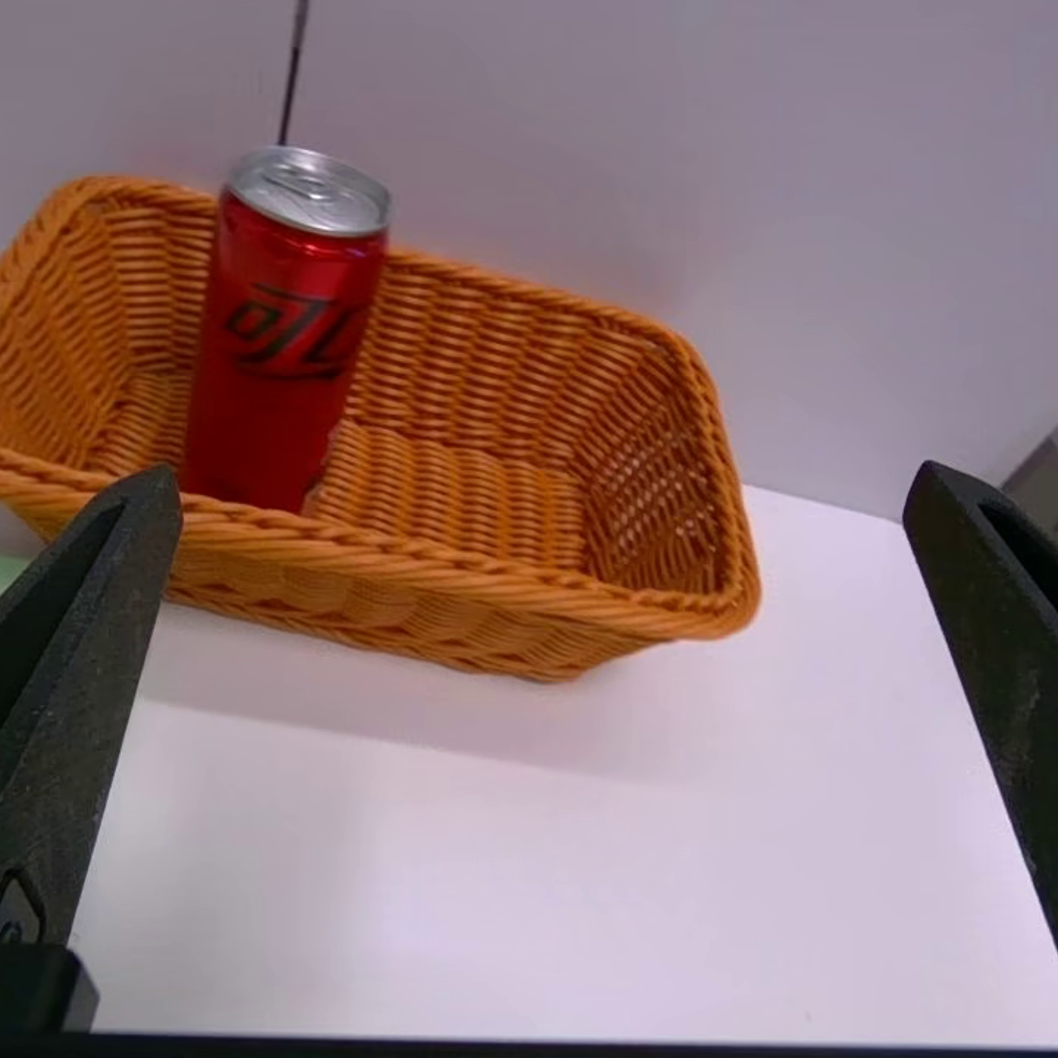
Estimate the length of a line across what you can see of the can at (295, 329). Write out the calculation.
Physical span ≈ 5.2 cm
Opposite edges: (203, 316), (361, 340)
Span in the image = √((361 − 203)² + (340 − 316)²) = 160 px
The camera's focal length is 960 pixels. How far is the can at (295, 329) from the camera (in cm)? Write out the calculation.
Depth = focal length × physical span ÷ span in the image = 960 × 5.2 ÷ 160 = 31.2 cm
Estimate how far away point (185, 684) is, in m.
0.35
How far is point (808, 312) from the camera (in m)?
0.46
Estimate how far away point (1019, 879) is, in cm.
39.4
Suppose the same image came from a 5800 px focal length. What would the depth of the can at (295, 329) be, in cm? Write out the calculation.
Depth = focal length × physical span ÷ span in the image = 5800 × 5.2 ÷ 160 = 188.5 cm
